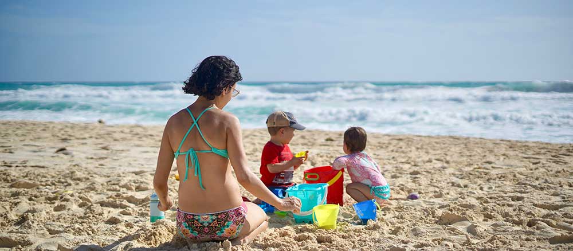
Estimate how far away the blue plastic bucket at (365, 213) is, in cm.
354.7
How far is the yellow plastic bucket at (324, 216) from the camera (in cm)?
330.9
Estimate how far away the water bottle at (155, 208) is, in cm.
348.0
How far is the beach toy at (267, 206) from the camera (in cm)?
379.8
